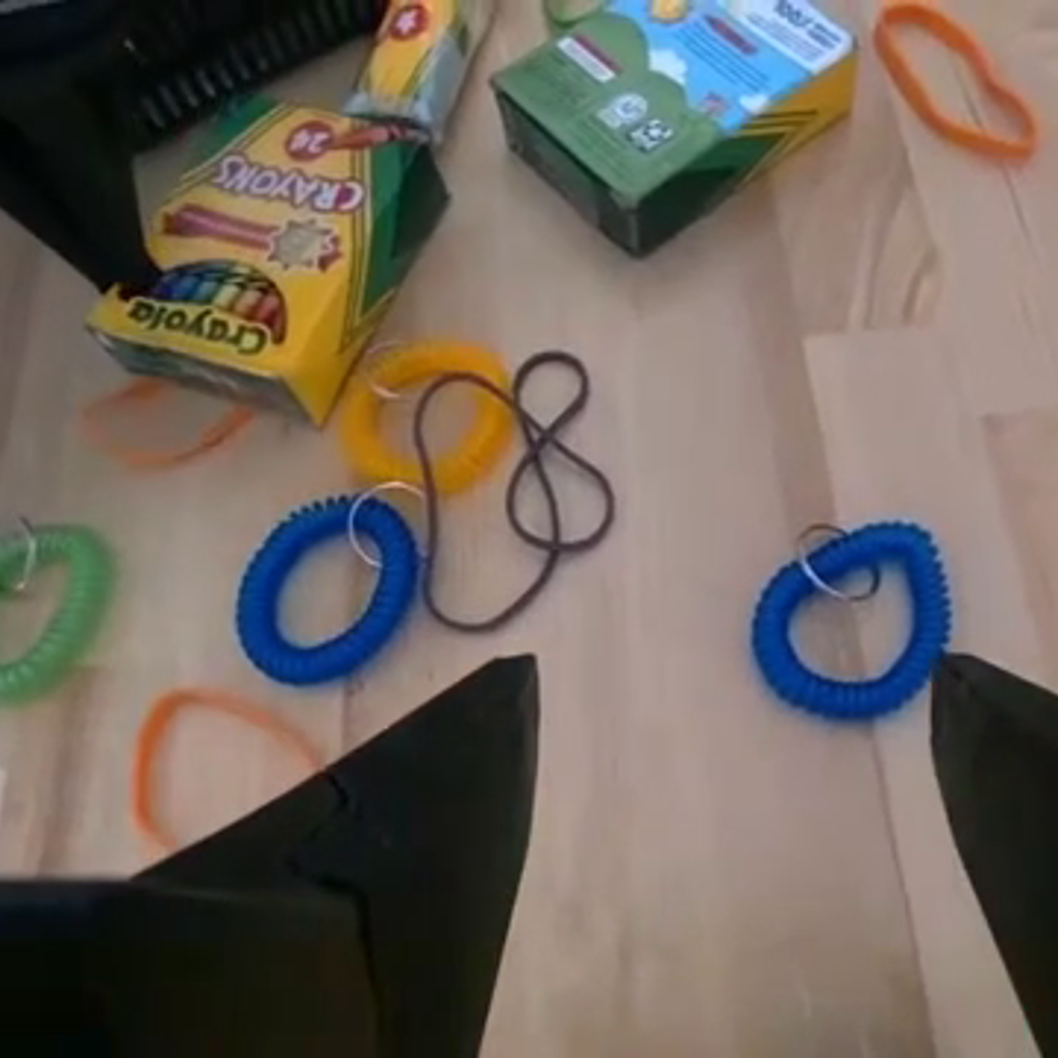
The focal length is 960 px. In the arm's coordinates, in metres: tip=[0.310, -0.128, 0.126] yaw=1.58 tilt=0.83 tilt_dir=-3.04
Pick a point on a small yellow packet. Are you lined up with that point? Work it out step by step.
Small yellow packet: at (415, 101)
Going straight down, the gripper lands at: (759, 870)
Gap right in the picture ≈ -0.099 m
Gap up in the picture ≈ 0.235 m
Picture right, in the arm's axes = (cos(yaw), sin(yaw)) = (cos(1.58), sin(1.58)) = (-0.009, 1.000)
Picture up, in the arm's axes = (-sin(yaw), cos(yaw)) = (-1.000, -0.009)
Move = gap right · picture right + gap up · picture up = -0.099 · (-0.009, 1.000) + 0.235 · (-1.000, -0.009) = (-0.234, -0.101) m
New position = tip + move = (0.310, -0.128) + (-0.234, -0.101) = (0.076, -0.229) m
Length of the move = √((-0.234)² + (-0.101)²) = 0.255 m
Lined up (within 0.02 m)? 0.255 ≥ 0.02, so no
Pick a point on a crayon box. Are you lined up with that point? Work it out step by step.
Crayon box: at (298, 218)
Going straight down, the gripper lands at: (759, 870)
Gap right in the picture ≈ -0.126 m
Gap up in the picture ≈ 0.181 m
Picture right, in the arm's axes = (cos(yaw), sin(yaw)) = (cos(1.58), sin(1.58)) = (-0.009, 1.000)
Picture up, in the arm's axes = (-sin(yaw), cos(yaw)) = (-1.000, -0.009)
Move = gap right · picture right + gap up · picture up = -0.126 · (-0.009, 1.000) + 0.181 · (-1.000, -0.009) = (-0.180, -0.128) m
New position = tip + move = (0.310, -0.128) + (-0.180, -0.128) = (0.130, -0.256) m
Length of the move = √((-0.180)² + (-0.128)²) = 0.221 m
Lined up (within 0.02 m)? 0.221 ≥ 0.02, so no
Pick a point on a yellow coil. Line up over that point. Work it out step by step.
Yellow coil: at (415, 362)
Going straight down, the gripper lands at: (759, 870)
Gap right in the picture ≈ -0.098 m
Gap up in the picture ≈ 0.149 m
Picture right, in the arm's axes = (cos(yaw), sin(yaw)) = (cos(1.58), sin(1.58)) = (-0.009, 1.000)
Picture up, in the arm's axes = (-sin(yaw), cos(yaw)) = (-1.000, -0.009)
Move = gap right · picture right + gap up · picture up = -0.098 · (-0.009, 1.000) + 0.149 · (-1.000, -0.009) = (-0.148, -0.099) m
New position = tip + move = (0.310, -0.128) + (-0.148, -0.099) = (0.162, -0.227) m
Length of the move = √((-0.148)² + (-0.099)²) = 0.178 m
Lined up to begin with (within 0.02 m)? 0.178 ≥ 0.02, so no
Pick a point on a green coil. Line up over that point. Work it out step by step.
Green coil: at (16, 680)
Going straight down, the gripper lands at: (759, 870)
Gap right in the picture ≈ -0.202 m
Gap up in the picture ≈ 0.051 m
Picture right, in the arm's axes = (cos(yaw), sin(yaw)) = (cos(1.58), sin(1.58)) = (-0.009, 1.000)
Picture up, in the arm's axes = (-sin(yaw), cos(yaw)) = (-1.000, -0.009)
Move = gap right · picture right + gap up · picture up = -0.202 · (-0.009, 1.000) + 0.051 · (-1.000, -0.009) = (-0.049, -0.202) m
New position = tip + move = (0.310, -0.128) + (-0.049, -0.202) = (0.261, -0.330) m
Length of the move = √((-0.049)² + (-0.202)²) = 0.208 m
Lined up to begin with (within 0.02 m)? 0.208 ≥ 0.02, so no
